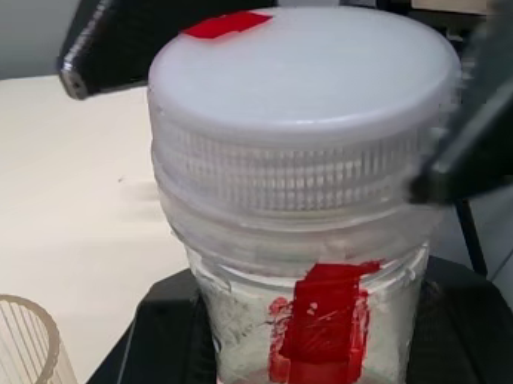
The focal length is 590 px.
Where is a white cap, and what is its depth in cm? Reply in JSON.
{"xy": [289, 110], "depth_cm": 5.9}
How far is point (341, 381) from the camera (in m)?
0.075
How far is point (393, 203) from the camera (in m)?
0.061
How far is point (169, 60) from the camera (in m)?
0.070
